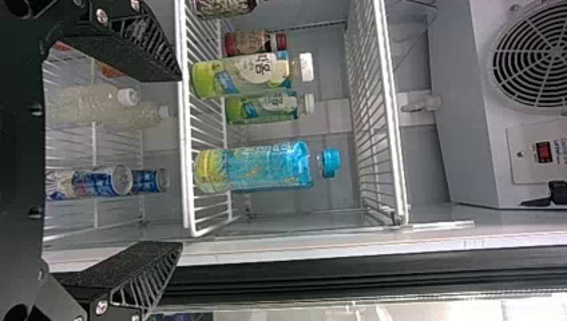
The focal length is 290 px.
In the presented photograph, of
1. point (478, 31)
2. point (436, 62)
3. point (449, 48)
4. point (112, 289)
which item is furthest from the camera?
point (436, 62)

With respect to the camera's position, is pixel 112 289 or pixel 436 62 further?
pixel 436 62

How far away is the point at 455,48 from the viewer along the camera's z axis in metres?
0.579

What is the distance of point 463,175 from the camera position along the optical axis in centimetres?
60.2

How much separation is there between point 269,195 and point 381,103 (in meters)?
0.385

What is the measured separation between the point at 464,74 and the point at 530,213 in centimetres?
27.3

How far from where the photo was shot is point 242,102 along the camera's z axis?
1.879 feet

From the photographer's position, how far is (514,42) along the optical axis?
0.472m

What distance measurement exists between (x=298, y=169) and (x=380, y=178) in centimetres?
19.3

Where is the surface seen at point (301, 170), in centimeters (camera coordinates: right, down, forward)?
(1.8, 1.5, 39.9)

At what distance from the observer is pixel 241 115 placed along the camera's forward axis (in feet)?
1.895

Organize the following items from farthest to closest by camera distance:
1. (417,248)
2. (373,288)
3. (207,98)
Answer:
(207,98) > (417,248) > (373,288)

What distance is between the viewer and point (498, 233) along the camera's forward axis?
0.318m

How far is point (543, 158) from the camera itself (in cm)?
45.3

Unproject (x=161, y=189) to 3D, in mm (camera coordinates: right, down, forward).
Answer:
(-260, 62, 594)

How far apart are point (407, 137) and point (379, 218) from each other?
0.888 feet

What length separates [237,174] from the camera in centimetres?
40.6

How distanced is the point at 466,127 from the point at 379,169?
0.213 metres

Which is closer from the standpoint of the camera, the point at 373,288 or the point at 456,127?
the point at 373,288

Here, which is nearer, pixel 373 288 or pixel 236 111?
pixel 373 288

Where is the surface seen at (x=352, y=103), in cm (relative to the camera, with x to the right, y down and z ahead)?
(15.7, -13.6, 71.0)

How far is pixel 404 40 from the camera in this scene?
28.28 inches

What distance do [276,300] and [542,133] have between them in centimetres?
48.2
